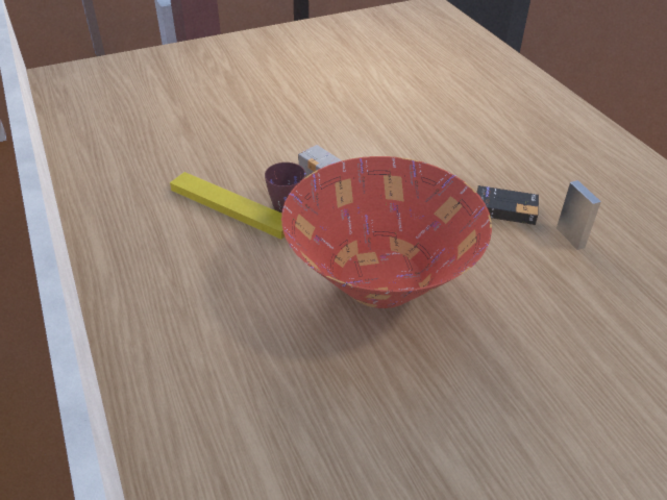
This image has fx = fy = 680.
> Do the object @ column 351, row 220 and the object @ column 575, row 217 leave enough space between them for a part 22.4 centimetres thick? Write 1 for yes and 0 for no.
0
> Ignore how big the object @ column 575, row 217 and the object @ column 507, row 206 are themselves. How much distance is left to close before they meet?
Approx. 2.8 centimetres
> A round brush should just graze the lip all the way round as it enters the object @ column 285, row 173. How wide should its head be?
Approx. 5.4 centimetres
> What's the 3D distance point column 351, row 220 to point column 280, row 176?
Approx. 14.5 centimetres
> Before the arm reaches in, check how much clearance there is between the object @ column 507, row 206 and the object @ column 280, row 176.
Approx. 23.6 centimetres
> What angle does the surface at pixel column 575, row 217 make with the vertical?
Approx. 0°
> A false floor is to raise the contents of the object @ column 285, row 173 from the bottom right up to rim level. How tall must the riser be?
Approx. 5.1 centimetres
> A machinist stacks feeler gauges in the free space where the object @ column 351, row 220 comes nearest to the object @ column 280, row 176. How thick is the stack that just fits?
Approx. 6.8 centimetres
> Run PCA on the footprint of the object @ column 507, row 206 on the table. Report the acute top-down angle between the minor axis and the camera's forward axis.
Approx. 14°
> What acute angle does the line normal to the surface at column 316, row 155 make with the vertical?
Approx. 0°
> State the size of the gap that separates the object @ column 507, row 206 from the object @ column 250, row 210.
Approx. 24.9 centimetres
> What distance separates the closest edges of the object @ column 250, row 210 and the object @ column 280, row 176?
Approx. 1.0 centimetres
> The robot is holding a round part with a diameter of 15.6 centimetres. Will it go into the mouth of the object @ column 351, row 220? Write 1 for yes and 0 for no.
1
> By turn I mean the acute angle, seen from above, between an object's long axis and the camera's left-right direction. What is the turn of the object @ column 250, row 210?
Approx. 32°
